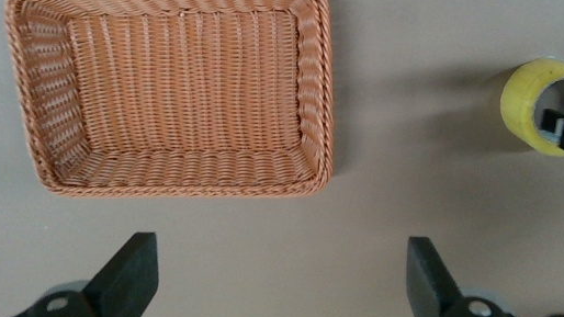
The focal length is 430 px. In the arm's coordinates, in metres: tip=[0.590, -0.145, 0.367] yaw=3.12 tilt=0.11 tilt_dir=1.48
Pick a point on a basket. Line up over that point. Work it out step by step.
Basket: at (323, 95)
Going straight down, the gripper lands at: (303, 94)
Gap right in the image ≈ 0.022 m
Gap up in the image ≈ 0.005 m
Image right, in the arm's axes = (cos(yaw), sin(yaw)) = (cos(3.12), sin(3.12)) = (-1.000, 0.022)
Image up, in the arm's axes = (-sin(yaw), cos(yaw)) = (-0.022, -1.000)
Move = gap right × image right + gap up × image up = 0.022 × (-1.000, 0.022) + 0.005 × (-0.022, -1.000) = (-0.022, -0.005) m
Target = tip + move = (0.590, -0.145) + (-0.022, -0.005) = (0.568, -0.150) m
Distance to move = √((-0.022)² + (-0.005)²) = 0.023 m
Already lined up (within 0.02 m)? 0.023 ≥ 0.02, so no
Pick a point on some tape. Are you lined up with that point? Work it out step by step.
Tape: at (526, 100)
Going straight down, the gripper lands at: (303, 94)
Gap right in the image ≈ 0.250 m
Gap up in the image ≈ -0.006 m
Image right, in the arm's axes = (cos(yaw), sin(yaw)) = (cos(3.12), sin(3.12)) = (-1.000, 0.022)
Image up, in the arm's axes = (-sin(yaw), cos(yaw)) = (-0.022, -1.000)
Move = gap right × image right + gap up × image up = 0.250 × (-1.000, 0.022) + (-0.006) × (-0.022, -1.000) = (-0.250, 0.011) m
Target = tip + move = (0.590, -0.145) + (-0.250, 0.011) = (0.340, -0.134) m
Distance to move = √((-0.250)² + 0.011²) = 0.250 m
Lined up (within 0.02 m)? 0.250 ≥ 0.02, so no
